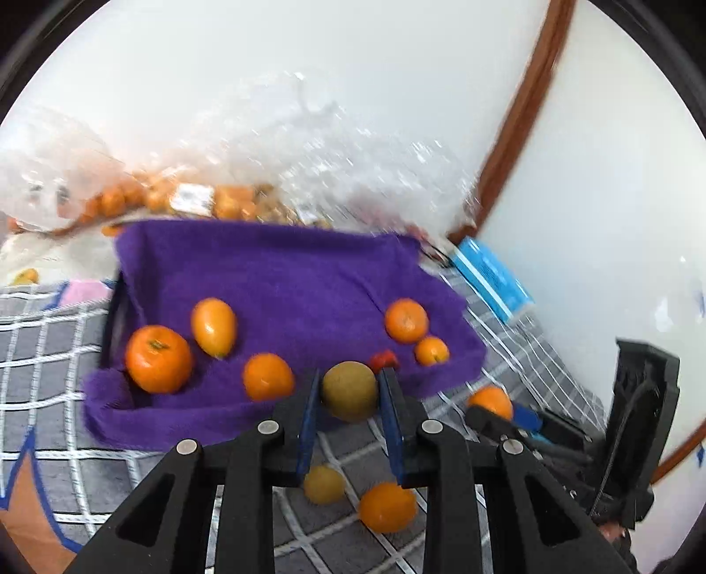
Q: Give me the range from the camera to point (207, 152). Measure in metres. A rough figure will do. Just the number.
A: 0.28
Q: Estimate the extra distance from the camera to point (317, 236) compared with point (204, 356). Measure in metres. A rough figure will do. Just the number.
A: 0.14
Q: Depth order question: does point (154, 394) come after point (339, 158) going away from the camera? (Y/N)
A: N
Q: Point (501, 492) from point (317, 236), distance, in metres? A rough figure will do. Just the number.
A: 0.30
Q: Along the viewing direction, how far away is point (501, 492), in metres? A rough figure will do. Just the number.
A: 0.05
Q: Please give distance of point (204, 356) from point (207, 152). Measure in metres. A rough figure will do. Just the number.
A: 0.28
Q: Find the distance between point (212, 175) and the camera. Measure in metres. A rough figure will do. Just the number.
A: 0.30
Q: Distance of point (154, 394) relative to point (339, 158), in metres? A rough figure will do. Just the number.
A: 0.36
